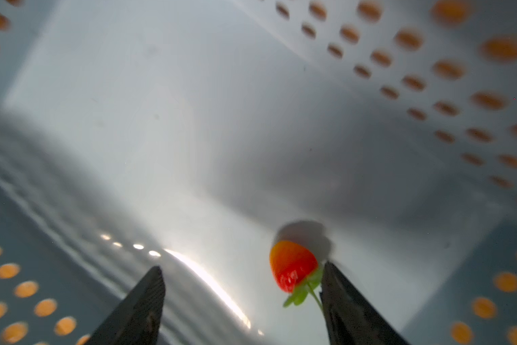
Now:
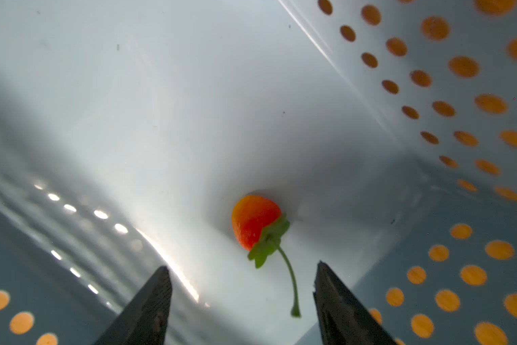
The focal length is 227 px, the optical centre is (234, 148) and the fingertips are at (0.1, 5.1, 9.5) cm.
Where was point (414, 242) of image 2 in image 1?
[476, 268]
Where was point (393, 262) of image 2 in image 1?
[454, 291]
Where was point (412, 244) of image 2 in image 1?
[474, 270]
